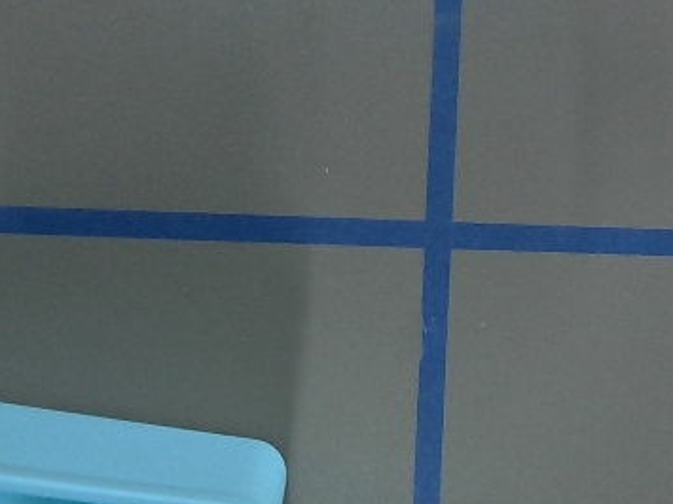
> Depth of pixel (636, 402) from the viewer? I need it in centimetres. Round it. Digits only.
32
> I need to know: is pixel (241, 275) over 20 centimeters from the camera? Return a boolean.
true
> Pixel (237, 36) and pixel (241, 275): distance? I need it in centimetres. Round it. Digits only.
9
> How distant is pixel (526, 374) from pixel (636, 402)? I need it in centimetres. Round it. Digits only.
4
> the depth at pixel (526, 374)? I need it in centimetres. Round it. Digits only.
32
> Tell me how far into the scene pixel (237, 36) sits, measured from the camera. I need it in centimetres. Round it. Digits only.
32
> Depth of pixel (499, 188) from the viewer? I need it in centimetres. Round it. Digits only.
32
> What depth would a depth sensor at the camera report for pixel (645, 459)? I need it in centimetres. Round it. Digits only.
32
